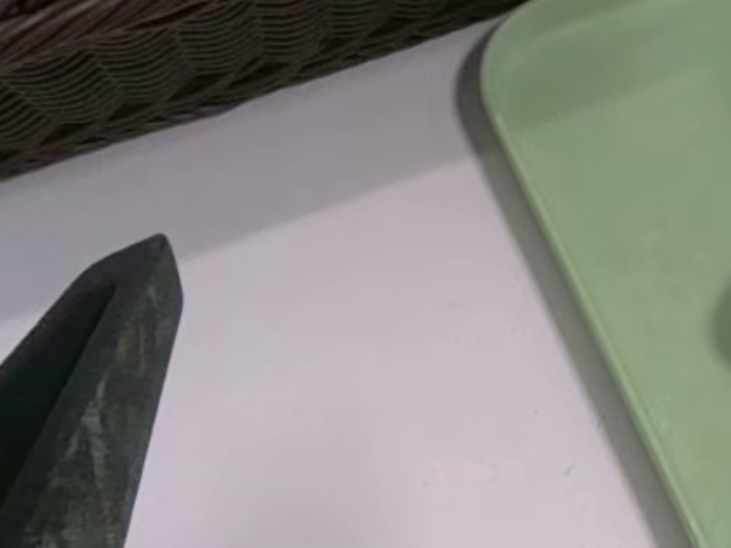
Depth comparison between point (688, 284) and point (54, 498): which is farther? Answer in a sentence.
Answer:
Between point (688, 284) and point (54, 498), the greater distance from the camera belongs to point (688, 284).
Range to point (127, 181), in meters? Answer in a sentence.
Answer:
Seen from the camera, point (127, 181) lies at a depth of 0.367m.
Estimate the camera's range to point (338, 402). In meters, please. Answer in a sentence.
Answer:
In this image, the depth of point (338, 402) is roughly 0.324m.
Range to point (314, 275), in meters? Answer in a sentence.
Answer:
In camera coordinates, point (314, 275) has a depth of 0.344m.
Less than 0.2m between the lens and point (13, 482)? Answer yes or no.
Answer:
yes
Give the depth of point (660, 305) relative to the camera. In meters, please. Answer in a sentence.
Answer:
The z-distance from the camera to point (660, 305) is 0.322m.
